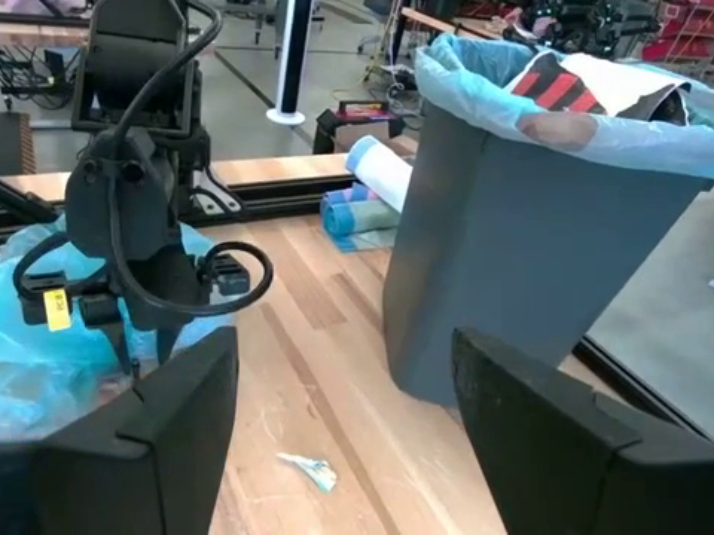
Out of the spot at pixel (332, 204) and the spot at pixel (701, 278), which is closer in?
A: the spot at pixel (332, 204) B: the spot at pixel (701, 278)
Answer: A
Range to the spot at pixel (386, 482)?
A: 0.39 m B: 0.58 m C: 0.26 m
Answer: A
What's the range from the camera to the spot at pixel (18, 168)?
A: 4.39 m B: 2.13 m
Answer: B
Who's farther from the camera here, the spot at pixel (360, 168) or the spot at pixel (27, 167)?
A: the spot at pixel (360, 168) B: the spot at pixel (27, 167)
Answer: B
